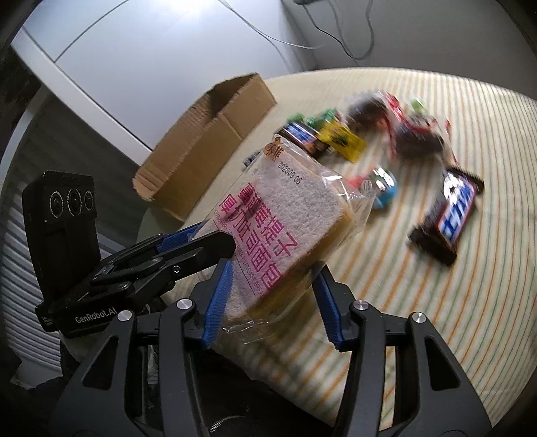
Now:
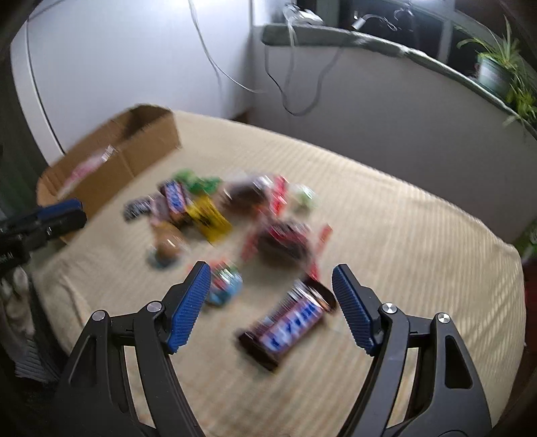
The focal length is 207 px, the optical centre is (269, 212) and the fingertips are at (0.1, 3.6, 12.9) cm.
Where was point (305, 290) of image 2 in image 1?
[456, 175]
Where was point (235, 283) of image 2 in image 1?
[393, 186]
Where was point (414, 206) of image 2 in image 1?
[501, 100]
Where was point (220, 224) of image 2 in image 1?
[353, 140]
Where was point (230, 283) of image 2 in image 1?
[389, 184]
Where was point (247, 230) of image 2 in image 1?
[379, 142]
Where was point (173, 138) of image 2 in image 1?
[266, 96]
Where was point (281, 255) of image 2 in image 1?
[421, 153]
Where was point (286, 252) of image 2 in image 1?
[427, 148]
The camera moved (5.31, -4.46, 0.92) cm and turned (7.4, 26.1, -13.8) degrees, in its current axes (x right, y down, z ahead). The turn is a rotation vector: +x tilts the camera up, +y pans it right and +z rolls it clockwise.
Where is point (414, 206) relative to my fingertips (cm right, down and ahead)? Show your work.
Same point in image 1: (501, 100)
Lens distortion: too large to triangulate
Estimated depth ≈ 21.9 cm
Right of the camera ≈ 18.6 cm
Down from the camera ≈ -0.8 cm
Offset = (right, down, depth) − fingertips = (18.6, -0.8, 21.9) − (0.1, 3.6, 12.9) = (18.5, -4.4, 9.0) cm
Would the fingertips close on that exact spot? no
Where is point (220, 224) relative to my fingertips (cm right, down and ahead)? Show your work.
Same point in image 1: (353, 140)
Lens distortion: too large to triangulate
Estimated depth ≈ 20.0 cm
Right of the camera ≈ -4.9 cm
Down from the camera ≈ 1.2 cm
Offset = (right, down, depth) − fingertips = (-4.9, 1.2, 20.0) − (0.1, 3.6, 12.9) = (-5.0, -2.4, 7.1) cm
Would the fingertips close on that exact spot? no
